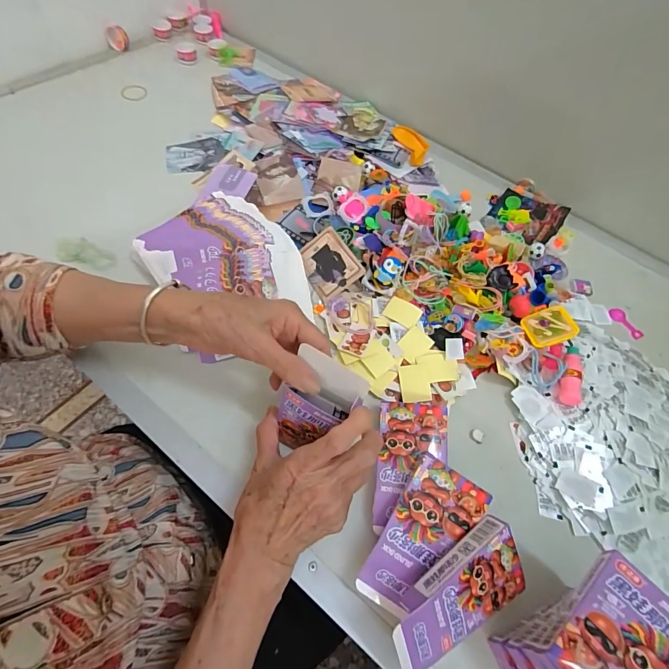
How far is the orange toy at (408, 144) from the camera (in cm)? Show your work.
Edges: (396, 125), (422, 165)
Real size ≈ 7.7 cm
Apparent size = √((422 − 396)² + (165 − 125)²) = 48 px
Focal length ≈ 360 px
Depth = focal length × real size / apparent size = 360 × 7.7 / 48 = 57.8 cm
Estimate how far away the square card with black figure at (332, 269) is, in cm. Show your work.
Edges: (313, 238), (349, 287)
Real size ≈ 7.6 cm
Apparent size = √((349 − 313)² + (287 − 238)²) = 61 px
Depth = focal length × real size / apparent size = 360 × 7.6 / 61 = 44.9 cm
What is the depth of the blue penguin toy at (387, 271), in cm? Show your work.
Edges: (397, 257), (380, 283)
Real size ≈ 3.7 cm
Apparent size = √((397 − 380)² + (283 − 257)²) = 31 px
Depth = focal length × real size / apparent size = 360 × 3.7 / 31 = 43.0 cm
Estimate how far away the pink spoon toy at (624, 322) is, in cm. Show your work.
Edges: (609, 309), (642, 337)
Real size ≈ 5.7 cm
Apparent size = √((642 − 609)² + (337 − 309)²) = 43 px
Depth = focal length × real size / apparent size = 360 × 5.7 / 43 = 47.7 cm
